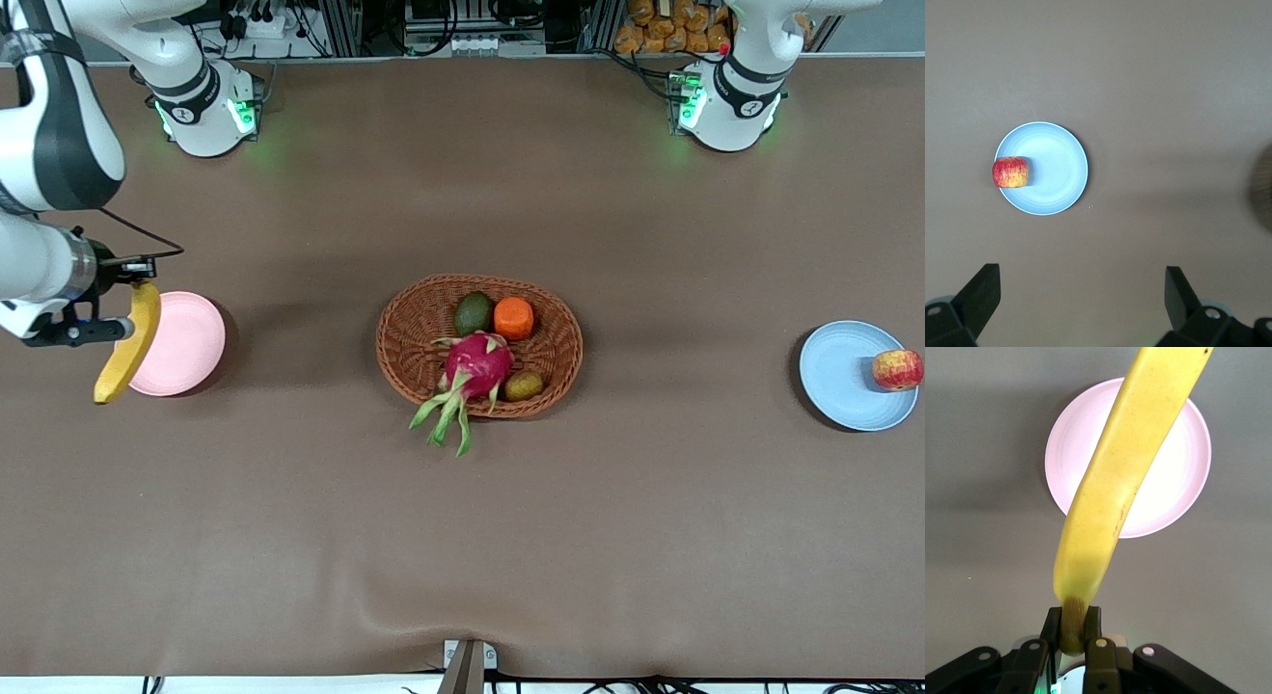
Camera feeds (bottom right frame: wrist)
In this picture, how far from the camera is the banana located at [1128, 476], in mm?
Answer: 135 mm
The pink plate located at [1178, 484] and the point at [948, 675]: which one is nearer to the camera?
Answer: the point at [948, 675]
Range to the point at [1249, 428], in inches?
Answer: 13.3 in
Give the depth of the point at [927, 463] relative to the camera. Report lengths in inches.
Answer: 13.6 in
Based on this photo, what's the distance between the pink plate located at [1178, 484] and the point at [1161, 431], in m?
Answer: 0.241 m
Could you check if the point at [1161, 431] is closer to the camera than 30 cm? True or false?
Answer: true
